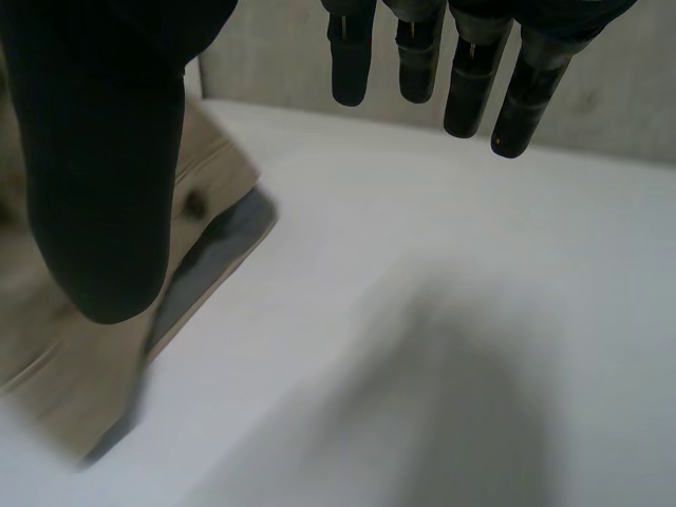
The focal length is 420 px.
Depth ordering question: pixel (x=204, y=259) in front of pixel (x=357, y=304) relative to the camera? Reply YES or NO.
NO
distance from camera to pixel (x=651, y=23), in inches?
20.4
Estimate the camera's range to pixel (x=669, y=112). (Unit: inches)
21.3
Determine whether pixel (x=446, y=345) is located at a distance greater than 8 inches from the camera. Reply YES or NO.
YES
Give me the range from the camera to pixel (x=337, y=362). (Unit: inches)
13.3
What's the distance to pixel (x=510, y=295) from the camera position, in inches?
15.1
